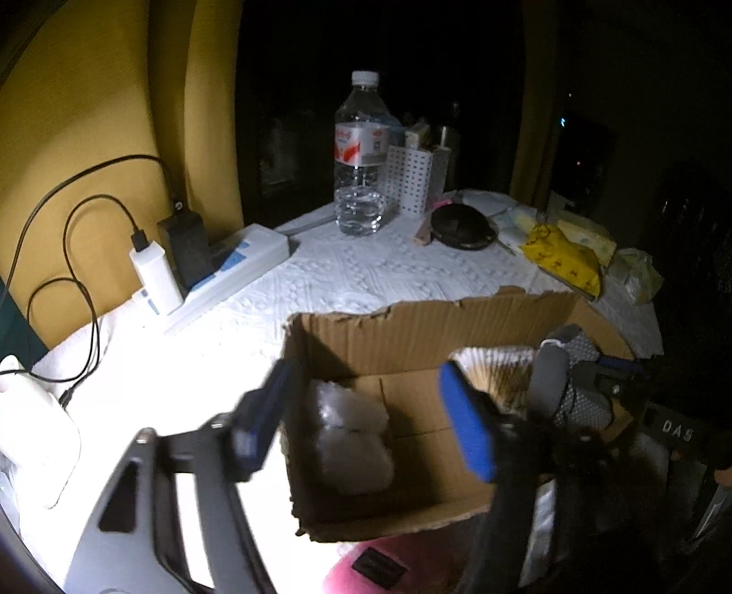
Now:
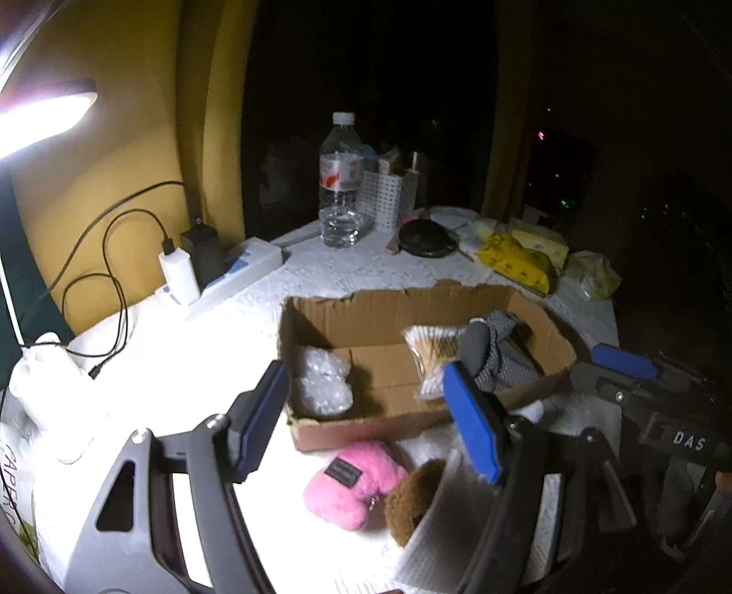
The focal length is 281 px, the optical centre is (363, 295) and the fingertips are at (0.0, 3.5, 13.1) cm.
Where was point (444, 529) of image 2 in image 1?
out of view
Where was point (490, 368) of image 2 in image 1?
[564, 408]
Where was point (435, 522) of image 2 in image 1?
out of view
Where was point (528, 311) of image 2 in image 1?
[596, 327]
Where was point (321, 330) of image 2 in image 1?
[341, 355]
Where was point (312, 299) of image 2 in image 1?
[330, 315]
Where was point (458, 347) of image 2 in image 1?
[528, 379]
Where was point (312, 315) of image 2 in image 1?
[329, 337]
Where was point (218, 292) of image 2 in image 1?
[207, 295]
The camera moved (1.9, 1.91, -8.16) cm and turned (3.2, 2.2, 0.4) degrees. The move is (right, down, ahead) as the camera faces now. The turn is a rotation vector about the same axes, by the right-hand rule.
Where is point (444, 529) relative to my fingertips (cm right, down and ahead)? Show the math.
Same point in image 1: out of view, so can't triangulate
Depth by eye: about 12.4 cm
Right of the camera: about 5.1 cm
Down from the camera: about 14.7 cm
Offset = (right, down, depth) - fingertips = (5.1, 14.7, 12.4) - (0.0, 3.5, 13.1) = (5.1, 11.2, -0.7) cm
Between the fingers? no
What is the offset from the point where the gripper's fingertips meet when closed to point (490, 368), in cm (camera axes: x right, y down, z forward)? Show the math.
Same point in image 1: (564, 408)
Lens distortion: too large to triangulate
Depth by eye: about 22.4 cm
Right of the camera: about 11.2 cm
Down from the camera: about 6.5 cm
Offset = (right, down, depth) - fingertips = (11.2, 6.5, 22.4) - (0.0, 3.5, 13.1) = (11.2, 3.0, 9.3) cm
Between the fingers? no
